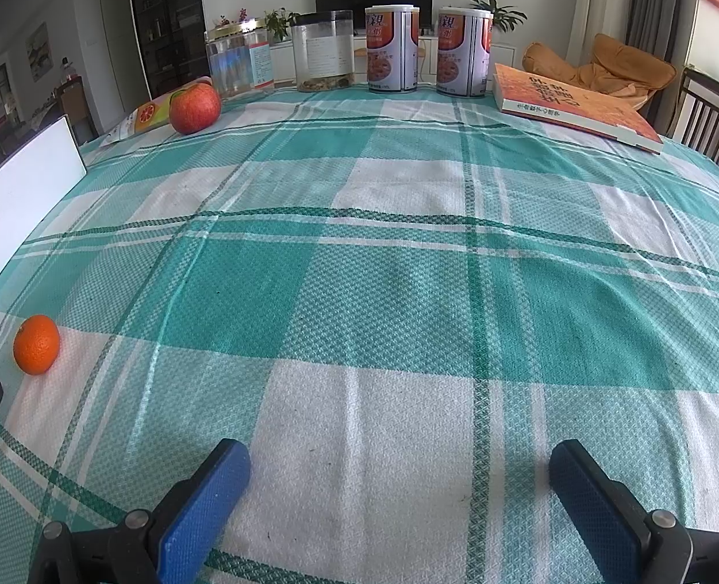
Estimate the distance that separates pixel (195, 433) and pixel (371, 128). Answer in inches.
11.1
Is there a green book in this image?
No
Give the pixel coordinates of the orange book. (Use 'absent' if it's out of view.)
(571, 103)
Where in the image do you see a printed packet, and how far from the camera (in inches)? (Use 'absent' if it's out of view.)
(157, 109), 16.8 inches
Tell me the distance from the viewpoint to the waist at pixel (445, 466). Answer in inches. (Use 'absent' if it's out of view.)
absent
